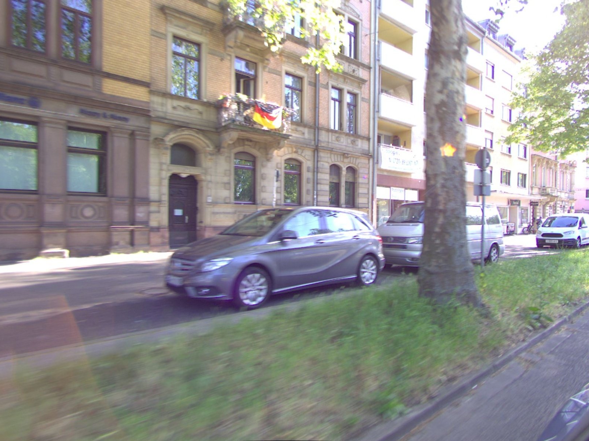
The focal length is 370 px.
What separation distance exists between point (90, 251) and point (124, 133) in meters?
3.81

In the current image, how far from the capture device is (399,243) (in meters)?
8.96

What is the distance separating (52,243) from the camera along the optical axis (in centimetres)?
1059

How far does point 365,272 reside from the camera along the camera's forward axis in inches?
276

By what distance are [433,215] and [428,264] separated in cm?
63

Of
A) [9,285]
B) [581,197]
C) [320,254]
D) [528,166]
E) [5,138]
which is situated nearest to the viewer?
[320,254]

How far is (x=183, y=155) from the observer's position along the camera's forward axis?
45.3 ft

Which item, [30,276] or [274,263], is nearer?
[274,263]

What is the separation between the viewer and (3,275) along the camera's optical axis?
26.1ft

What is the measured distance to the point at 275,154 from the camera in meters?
15.8

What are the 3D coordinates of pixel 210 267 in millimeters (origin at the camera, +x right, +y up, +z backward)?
(-1216, -656, -5282)

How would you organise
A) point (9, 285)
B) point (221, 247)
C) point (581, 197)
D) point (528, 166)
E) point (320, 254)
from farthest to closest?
point (581, 197)
point (528, 166)
point (9, 285)
point (320, 254)
point (221, 247)

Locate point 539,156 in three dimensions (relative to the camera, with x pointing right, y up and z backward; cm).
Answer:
(2424, 614, -3655)

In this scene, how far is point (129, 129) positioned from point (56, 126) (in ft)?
6.70

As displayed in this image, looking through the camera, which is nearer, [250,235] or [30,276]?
[250,235]

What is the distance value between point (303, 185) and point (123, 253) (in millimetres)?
8347

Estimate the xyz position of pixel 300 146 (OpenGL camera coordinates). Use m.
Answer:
(0.26, 3.27, -16.70)

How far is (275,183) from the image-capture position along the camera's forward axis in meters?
15.8

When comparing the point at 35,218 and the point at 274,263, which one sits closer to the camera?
the point at 274,263

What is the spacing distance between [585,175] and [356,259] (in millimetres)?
63581

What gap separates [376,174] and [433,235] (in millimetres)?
15689

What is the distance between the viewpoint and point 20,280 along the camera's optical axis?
7.42m

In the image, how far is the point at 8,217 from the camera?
10.1 metres
